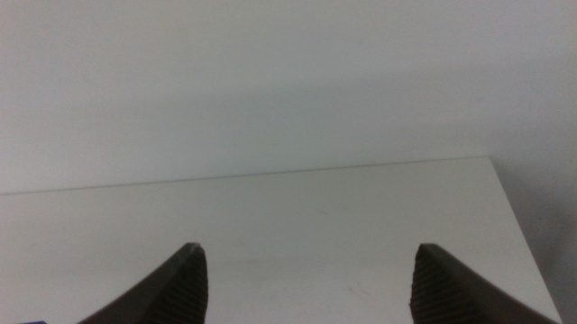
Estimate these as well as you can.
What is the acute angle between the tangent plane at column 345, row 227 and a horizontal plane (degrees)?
0
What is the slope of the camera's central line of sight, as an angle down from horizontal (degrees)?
44
